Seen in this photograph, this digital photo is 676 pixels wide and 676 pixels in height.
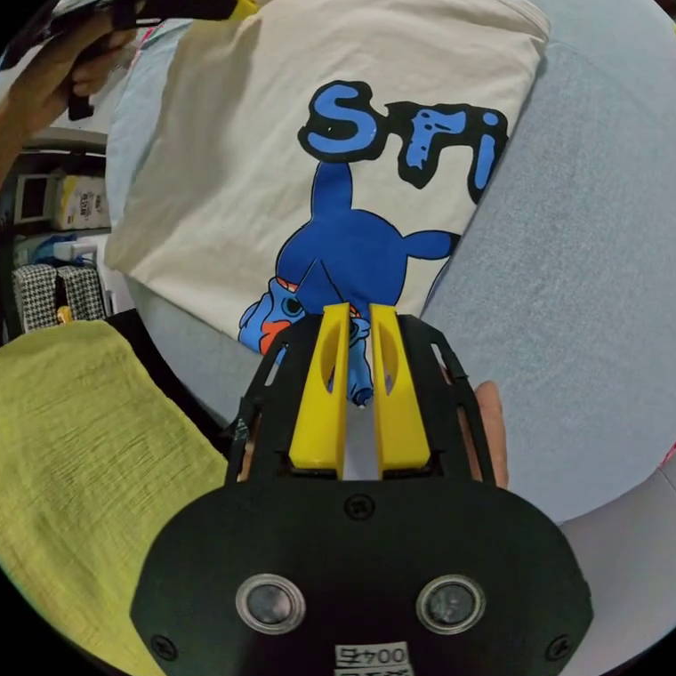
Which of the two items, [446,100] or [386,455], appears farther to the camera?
[446,100]

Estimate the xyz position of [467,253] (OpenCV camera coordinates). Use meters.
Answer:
(0.086, -0.056, 0.145)

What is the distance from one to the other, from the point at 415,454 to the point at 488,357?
0.142 meters

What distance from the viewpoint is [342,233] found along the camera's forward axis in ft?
0.493

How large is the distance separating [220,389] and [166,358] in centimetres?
7.8

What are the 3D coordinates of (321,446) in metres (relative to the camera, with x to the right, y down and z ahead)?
(-0.005, 0.030, 0.066)

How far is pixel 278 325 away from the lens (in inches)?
7.13

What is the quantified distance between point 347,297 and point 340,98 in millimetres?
136

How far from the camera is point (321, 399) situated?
0.077m

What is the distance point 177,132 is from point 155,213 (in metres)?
0.068

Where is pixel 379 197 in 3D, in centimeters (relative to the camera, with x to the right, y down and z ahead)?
(2.4, -8.7, 13.7)

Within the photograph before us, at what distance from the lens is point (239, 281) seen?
0.569 feet

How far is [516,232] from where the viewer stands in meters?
0.131

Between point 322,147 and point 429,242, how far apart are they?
3.63 inches

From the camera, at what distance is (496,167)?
119 millimetres

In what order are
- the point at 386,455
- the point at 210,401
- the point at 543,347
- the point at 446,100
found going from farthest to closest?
1. the point at 210,401
2. the point at 543,347
3. the point at 446,100
4. the point at 386,455

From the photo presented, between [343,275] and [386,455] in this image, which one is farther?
[343,275]

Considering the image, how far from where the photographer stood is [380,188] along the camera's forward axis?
13.4 cm

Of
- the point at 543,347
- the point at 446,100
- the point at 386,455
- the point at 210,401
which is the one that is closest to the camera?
the point at 386,455

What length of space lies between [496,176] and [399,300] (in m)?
0.110

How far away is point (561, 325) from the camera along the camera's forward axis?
0.471 feet

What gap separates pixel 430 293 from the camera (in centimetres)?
15.1
